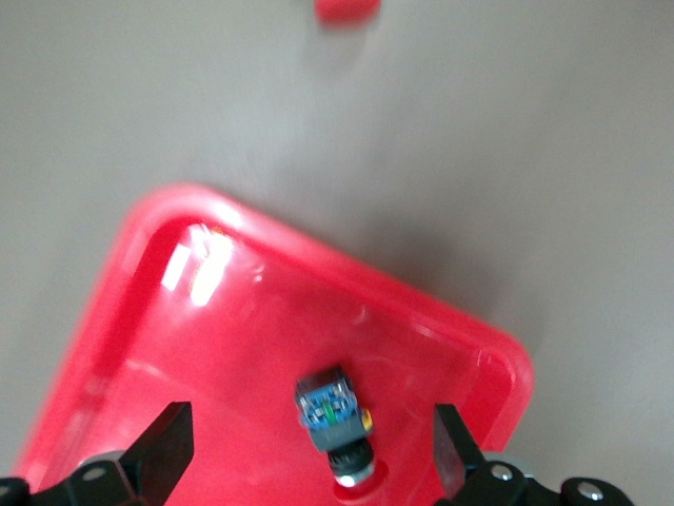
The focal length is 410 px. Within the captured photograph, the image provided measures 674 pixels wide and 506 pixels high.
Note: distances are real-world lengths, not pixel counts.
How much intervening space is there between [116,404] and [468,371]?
9.10 inches

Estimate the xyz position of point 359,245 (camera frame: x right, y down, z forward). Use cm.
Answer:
(1.2, -0.8, 26.1)

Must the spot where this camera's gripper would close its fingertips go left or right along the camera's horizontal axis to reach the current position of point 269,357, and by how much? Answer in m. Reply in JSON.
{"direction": "left", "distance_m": 0.036}

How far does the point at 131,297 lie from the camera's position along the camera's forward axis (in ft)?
0.769

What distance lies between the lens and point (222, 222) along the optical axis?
8.84 inches

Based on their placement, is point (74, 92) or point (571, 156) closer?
point (74, 92)

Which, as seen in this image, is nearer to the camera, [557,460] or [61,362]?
[61,362]

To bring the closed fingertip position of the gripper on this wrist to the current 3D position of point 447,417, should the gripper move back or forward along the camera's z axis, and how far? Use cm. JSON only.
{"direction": "back", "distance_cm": 2.8}

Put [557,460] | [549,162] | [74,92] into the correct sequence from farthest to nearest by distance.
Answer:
1. [557,460]
2. [549,162]
3. [74,92]

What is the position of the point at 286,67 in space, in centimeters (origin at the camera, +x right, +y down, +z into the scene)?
(-3.2, -11.4, 24.4)

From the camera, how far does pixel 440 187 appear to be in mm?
262

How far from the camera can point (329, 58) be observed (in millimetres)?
245

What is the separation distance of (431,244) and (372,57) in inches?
4.77

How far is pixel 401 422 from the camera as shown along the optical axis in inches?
10.95

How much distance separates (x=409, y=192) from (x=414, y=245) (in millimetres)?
34

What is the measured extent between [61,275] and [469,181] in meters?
0.260

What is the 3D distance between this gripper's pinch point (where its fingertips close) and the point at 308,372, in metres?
0.105

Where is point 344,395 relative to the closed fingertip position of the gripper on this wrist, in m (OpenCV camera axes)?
(0.013, 0.020, 0.078)

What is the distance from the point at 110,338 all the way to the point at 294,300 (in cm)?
10.9

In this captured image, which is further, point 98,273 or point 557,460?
point 557,460

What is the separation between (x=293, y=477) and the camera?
0.276 metres

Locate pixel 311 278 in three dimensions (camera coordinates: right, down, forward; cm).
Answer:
(-1.8, 1.3, 26.0)

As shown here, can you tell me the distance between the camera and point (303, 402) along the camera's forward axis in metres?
0.243

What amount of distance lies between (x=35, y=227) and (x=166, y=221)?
88 millimetres

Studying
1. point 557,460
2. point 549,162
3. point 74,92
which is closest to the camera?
point 74,92

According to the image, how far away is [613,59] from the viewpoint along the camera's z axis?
0.262 m

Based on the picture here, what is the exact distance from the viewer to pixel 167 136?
24.2 cm
